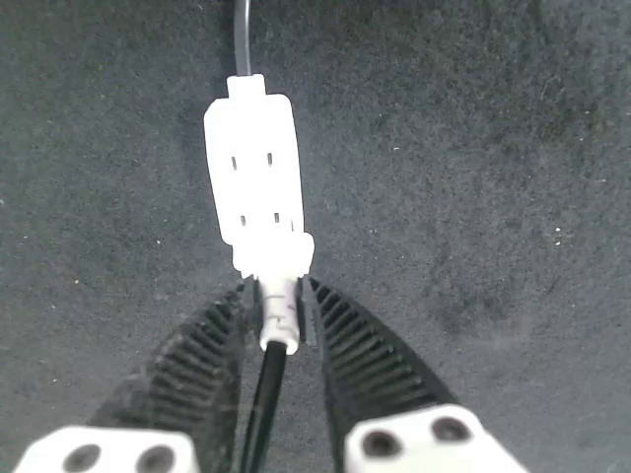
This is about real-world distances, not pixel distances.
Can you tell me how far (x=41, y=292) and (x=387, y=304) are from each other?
0.148m

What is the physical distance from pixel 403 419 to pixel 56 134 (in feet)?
0.481

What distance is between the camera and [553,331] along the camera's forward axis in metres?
0.219

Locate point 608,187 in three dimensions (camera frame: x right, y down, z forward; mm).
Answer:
(120, -17, 180)

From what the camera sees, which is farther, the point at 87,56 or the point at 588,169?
the point at 588,169

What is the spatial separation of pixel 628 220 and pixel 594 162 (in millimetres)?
36

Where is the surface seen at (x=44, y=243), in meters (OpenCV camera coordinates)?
(-0.104, 0.005, 0.177)

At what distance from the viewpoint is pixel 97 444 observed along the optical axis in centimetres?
7.1

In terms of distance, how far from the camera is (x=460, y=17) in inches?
5.73

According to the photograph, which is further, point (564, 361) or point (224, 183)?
point (564, 361)

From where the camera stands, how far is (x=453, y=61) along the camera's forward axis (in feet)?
0.499

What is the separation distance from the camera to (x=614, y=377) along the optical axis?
0.240 meters

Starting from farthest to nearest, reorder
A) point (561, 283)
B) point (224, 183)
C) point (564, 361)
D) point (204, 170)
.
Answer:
point (564, 361), point (561, 283), point (204, 170), point (224, 183)

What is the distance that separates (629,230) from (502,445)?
147 millimetres

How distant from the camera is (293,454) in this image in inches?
9.98

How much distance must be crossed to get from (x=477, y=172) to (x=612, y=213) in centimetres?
6.4

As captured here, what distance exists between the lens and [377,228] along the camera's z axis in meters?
0.183

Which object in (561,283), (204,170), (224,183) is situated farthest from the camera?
(561,283)

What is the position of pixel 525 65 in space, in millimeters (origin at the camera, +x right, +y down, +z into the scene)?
(74, -56, 154)

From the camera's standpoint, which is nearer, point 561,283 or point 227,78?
point 227,78

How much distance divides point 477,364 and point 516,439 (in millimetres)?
73

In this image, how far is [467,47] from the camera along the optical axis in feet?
0.494

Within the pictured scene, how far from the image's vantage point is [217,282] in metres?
0.192
